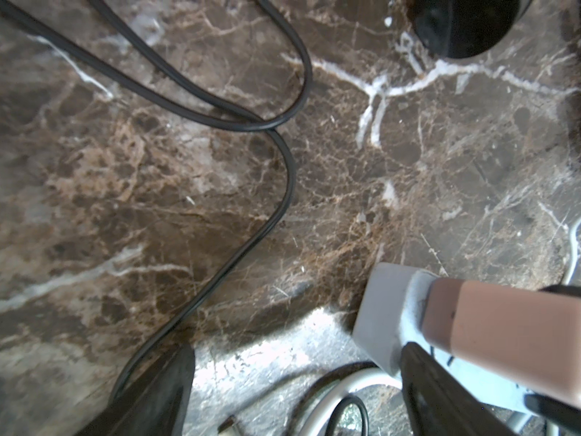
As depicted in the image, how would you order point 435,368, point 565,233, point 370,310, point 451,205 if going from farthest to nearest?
point 565,233 → point 451,205 → point 370,310 → point 435,368

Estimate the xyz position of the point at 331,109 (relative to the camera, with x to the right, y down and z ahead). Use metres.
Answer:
(0.019, -0.046, 0.110)

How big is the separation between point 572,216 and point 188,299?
0.908 ft

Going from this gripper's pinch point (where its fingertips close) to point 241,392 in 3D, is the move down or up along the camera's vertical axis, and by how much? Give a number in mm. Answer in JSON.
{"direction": "down", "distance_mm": 22}

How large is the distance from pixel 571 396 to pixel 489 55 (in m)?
0.160

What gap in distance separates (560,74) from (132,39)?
25.4 centimetres

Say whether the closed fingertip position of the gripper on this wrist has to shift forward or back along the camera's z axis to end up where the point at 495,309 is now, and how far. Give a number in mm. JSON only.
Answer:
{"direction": "back", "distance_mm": 18}

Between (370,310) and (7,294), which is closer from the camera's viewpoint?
(7,294)

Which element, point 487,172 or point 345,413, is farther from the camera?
point 487,172

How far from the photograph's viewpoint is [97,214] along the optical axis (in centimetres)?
8.4

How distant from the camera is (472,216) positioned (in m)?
0.148

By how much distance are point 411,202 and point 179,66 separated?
0.121 m

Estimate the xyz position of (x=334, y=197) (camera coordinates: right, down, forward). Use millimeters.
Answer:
(21, -9, 115)

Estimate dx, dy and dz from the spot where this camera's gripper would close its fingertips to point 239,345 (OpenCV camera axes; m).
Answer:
(-0.023, 0.001, 0.010)

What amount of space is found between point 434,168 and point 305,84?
3.30 inches

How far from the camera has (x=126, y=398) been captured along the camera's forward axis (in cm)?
6.8

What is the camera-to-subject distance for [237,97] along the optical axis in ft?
0.315

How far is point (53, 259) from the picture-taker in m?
0.081

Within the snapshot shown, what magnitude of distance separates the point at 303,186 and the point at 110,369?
98 millimetres

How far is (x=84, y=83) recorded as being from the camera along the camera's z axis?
0.080m

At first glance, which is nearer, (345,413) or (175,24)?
(175,24)

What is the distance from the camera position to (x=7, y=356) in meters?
0.080

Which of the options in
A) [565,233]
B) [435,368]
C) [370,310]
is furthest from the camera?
[565,233]

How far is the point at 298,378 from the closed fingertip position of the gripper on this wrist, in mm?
31

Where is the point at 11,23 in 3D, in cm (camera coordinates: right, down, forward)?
(-8.2, -5.4, 7.3)

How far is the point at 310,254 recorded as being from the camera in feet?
0.371

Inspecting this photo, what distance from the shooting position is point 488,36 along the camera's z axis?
0.103 meters
